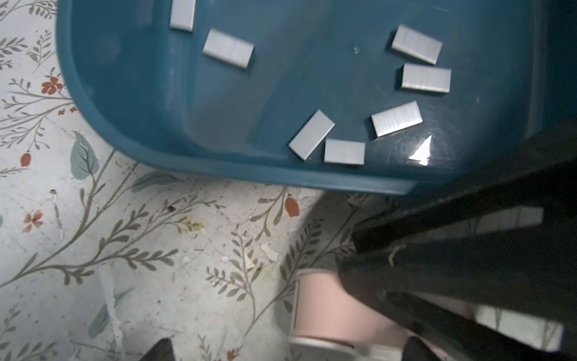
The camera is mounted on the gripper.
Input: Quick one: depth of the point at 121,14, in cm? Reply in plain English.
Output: 13.1cm from the camera.
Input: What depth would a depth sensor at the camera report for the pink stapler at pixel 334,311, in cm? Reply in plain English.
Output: Somewhere near 10.2cm.
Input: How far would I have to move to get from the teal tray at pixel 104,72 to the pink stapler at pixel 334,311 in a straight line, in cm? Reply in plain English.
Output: Just about 12.9cm.
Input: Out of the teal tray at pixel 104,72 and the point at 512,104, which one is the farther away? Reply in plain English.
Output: The point at 512,104.
